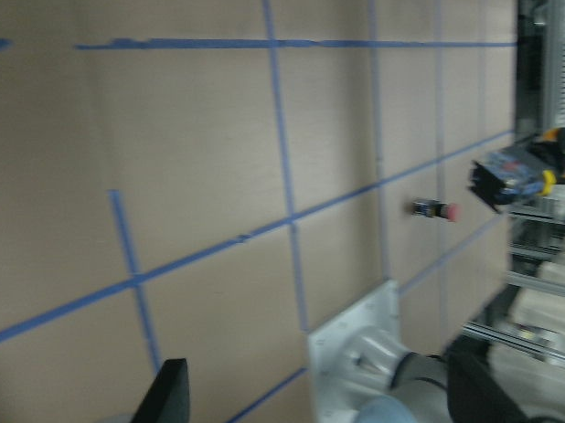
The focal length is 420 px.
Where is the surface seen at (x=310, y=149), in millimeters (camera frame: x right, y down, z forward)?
(41, -92, 625)

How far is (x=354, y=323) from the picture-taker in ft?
2.486

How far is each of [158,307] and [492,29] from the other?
1.011 metres

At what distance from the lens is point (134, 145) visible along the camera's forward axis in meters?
0.439

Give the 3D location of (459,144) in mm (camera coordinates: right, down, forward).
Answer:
(407, -154, 976)

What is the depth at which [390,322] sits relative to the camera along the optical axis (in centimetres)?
84.4

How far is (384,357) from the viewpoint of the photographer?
71.4 cm

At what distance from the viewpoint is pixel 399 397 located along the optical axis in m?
0.574

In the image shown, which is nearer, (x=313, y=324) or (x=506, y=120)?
(x=313, y=324)

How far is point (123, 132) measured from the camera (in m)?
0.429

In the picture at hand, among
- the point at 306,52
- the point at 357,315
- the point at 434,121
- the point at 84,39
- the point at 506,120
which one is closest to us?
the point at 84,39

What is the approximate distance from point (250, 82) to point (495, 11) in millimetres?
814

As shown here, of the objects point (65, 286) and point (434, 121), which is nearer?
point (65, 286)

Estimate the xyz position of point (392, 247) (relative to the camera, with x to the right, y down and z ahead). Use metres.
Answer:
(0.215, 0.070, 0.829)

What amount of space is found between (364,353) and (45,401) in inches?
19.53

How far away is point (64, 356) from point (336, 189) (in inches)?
17.32

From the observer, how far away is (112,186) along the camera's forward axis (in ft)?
1.408

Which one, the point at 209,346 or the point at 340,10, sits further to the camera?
the point at 340,10

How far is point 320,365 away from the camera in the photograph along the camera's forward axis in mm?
706

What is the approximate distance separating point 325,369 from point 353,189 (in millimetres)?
308

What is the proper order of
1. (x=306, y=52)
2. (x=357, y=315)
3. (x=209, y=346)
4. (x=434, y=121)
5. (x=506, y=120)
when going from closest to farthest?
(x=209, y=346) → (x=306, y=52) → (x=357, y=315) → (x=434, y=121) → (x=506, y=120)

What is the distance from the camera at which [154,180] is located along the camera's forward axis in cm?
46.0

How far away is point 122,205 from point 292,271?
0.284 meters
